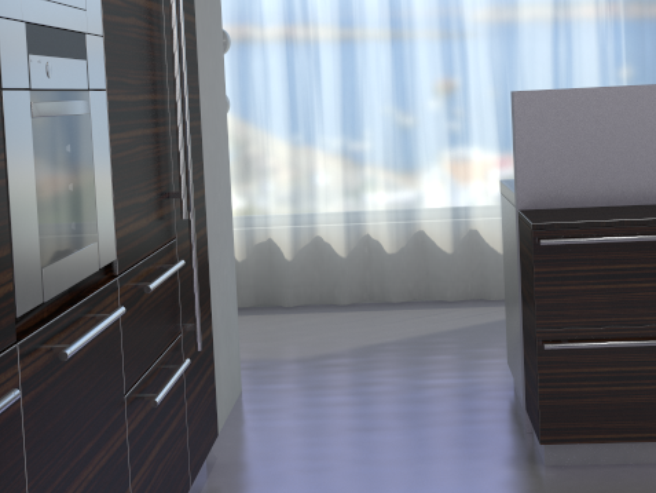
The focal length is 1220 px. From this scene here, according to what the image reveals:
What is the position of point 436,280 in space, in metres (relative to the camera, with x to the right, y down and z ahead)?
(0.67, 0.21, 7.63)

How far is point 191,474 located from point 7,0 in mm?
2086

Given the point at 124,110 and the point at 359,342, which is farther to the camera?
the point at 359,342

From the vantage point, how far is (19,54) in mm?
2284

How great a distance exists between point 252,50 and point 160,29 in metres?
3.94

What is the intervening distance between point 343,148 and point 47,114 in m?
5.18

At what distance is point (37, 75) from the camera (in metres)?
2.39

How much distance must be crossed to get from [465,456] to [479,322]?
2.52 meters

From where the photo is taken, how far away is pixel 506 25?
7408mm

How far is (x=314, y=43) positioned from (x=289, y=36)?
0.16m

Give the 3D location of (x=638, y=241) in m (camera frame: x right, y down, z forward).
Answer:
(1.04, -0.02, 4.13)

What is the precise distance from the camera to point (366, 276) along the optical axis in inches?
303

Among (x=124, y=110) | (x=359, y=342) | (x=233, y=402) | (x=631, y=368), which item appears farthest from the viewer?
(x=359, y=342)

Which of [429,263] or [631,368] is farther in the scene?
[429,263]

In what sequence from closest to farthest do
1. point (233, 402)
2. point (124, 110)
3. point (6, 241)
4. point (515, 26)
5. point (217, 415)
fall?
point (6, 241)
point (124, 110)
point (217, 415)
point (233, 402)
point (515, 26)

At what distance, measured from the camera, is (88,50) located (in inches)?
110

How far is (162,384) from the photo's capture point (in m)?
3.52

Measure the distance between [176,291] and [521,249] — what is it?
55.6 inches

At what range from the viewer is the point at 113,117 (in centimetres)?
302

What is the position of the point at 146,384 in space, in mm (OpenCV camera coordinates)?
(-490, 371, 3304)

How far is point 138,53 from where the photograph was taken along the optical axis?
131 inches

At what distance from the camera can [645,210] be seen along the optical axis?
14.4 feet

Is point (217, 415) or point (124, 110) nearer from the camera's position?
point (124, 110)
